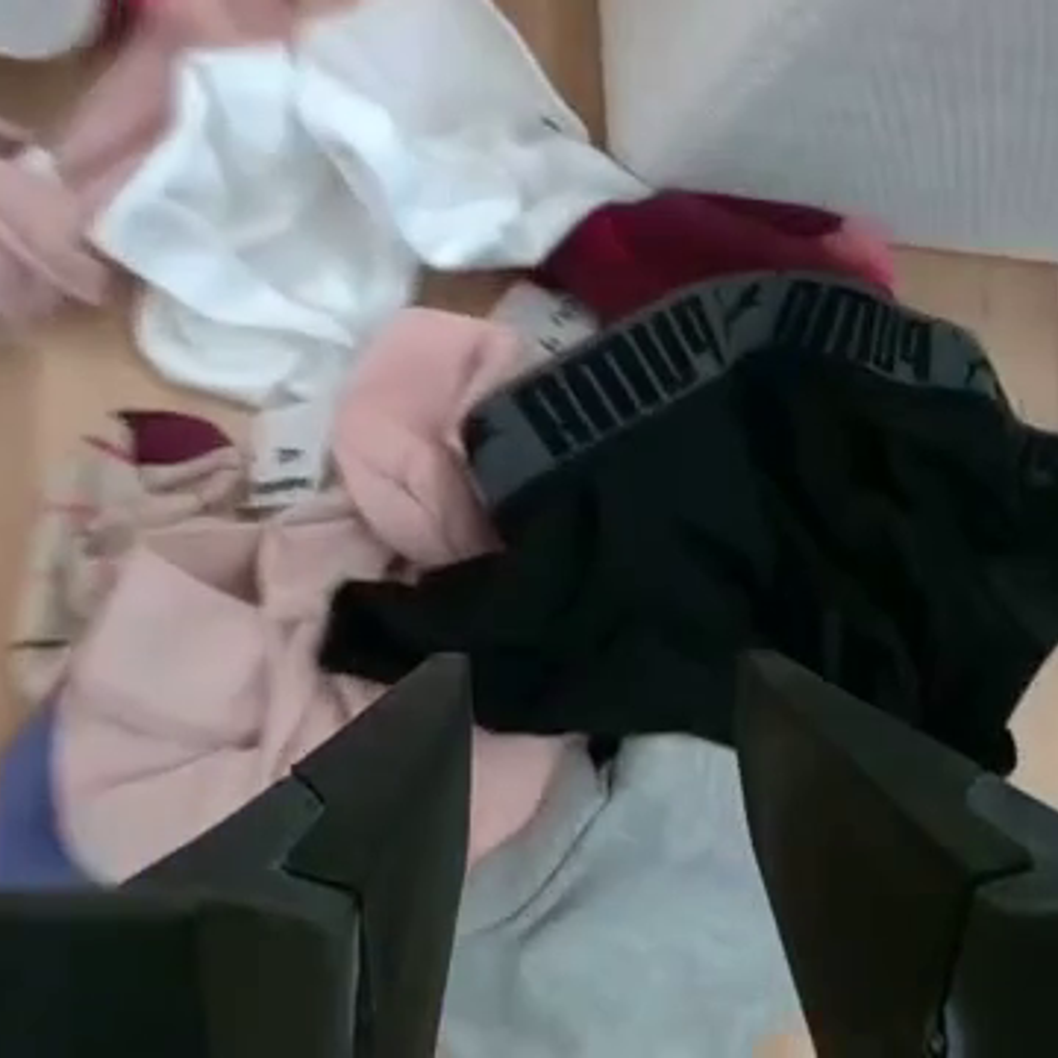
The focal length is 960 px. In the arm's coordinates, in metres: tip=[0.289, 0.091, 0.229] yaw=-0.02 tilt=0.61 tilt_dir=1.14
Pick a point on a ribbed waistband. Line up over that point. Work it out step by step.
Ribbed waistband: at (636, 374)
Where the gripper would land: (353, 712)
Gap right in the picture ≈ 0.070 m
Gap up in the picture ≈ 0.099 m
Picture right, in the arm's axes = (cos(yaw), sin(yaw)) = (cos(-0.02), sin(-0.02)) = (1.000, -0.020)
Picture up, in the arm's axes = (-sin(yaw), cos(yaw)) = (0.020, 1.000)
Move = gap right × picture right + gap up × picture up = 0.070 × (1.000, -0.020) + 0.099 × (0.020, 1.000) = (0.072, 0.098) m
Target = tip + move = (0.289, 0.091) + (0.072, 0.098) = (0.361, 0.189) m
Distance to move = √(0.072² + 0.098²) = 0.122 m
Lined up before the move (within 0.02 m)? 0.122 ≥ 0.02, so no
